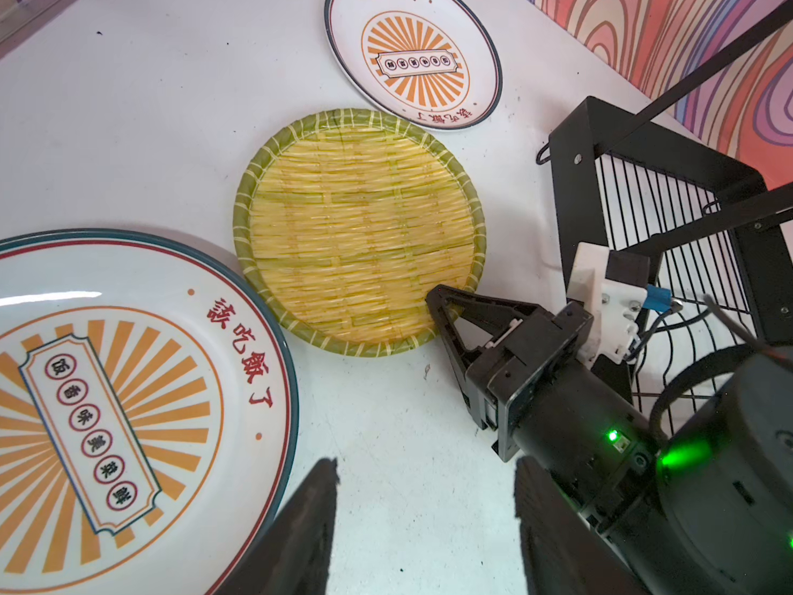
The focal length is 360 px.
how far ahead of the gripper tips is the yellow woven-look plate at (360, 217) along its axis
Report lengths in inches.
8.1 inches
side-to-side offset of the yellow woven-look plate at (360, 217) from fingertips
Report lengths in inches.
left 1.9 inches
